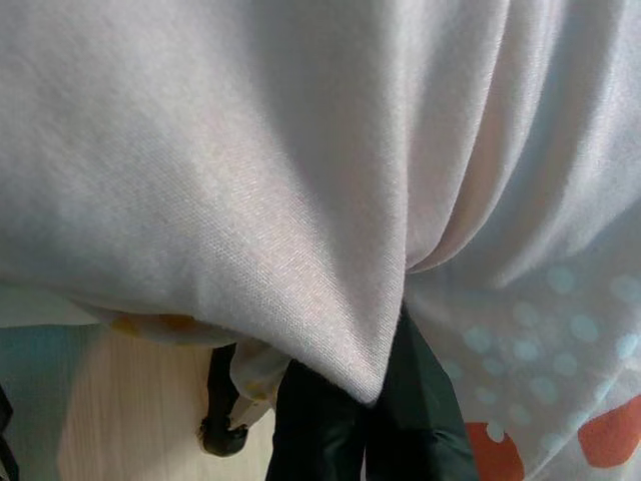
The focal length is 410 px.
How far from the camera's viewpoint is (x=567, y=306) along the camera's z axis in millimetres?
97

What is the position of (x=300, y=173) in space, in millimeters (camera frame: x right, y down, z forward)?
(-3, -10, 61)

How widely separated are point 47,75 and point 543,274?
10.2 cm

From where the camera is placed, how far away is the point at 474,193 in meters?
0.077

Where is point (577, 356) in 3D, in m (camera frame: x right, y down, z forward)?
(0.062, 0.027, 0.099)

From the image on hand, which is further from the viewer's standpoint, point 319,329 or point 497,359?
point 497,359

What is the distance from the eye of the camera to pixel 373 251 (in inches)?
2.43

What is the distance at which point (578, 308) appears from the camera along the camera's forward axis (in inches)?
3.80

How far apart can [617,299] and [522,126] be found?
0.162 feet

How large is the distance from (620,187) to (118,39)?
0.318ft

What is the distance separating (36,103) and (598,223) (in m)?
0.107

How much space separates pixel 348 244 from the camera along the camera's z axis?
2.45 inches

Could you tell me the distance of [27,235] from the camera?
6.4 centimetres

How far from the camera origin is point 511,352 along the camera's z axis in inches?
3.99

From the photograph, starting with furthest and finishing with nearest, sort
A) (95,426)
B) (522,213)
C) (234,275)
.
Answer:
1. (95,426)
2. (522,213)
3. (234,275)

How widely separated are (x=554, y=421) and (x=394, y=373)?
0.065m

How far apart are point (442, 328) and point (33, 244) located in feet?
0.282

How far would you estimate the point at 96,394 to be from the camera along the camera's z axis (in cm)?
56.3

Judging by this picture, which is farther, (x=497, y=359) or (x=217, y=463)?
(x=217, y=463)

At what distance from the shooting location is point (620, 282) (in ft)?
0.297

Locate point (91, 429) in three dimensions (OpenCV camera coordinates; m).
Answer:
(-0.301, 0.245, 0.551)

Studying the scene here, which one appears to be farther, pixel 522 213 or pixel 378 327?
pixel 522 213

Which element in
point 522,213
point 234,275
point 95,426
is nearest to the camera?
point 234,275
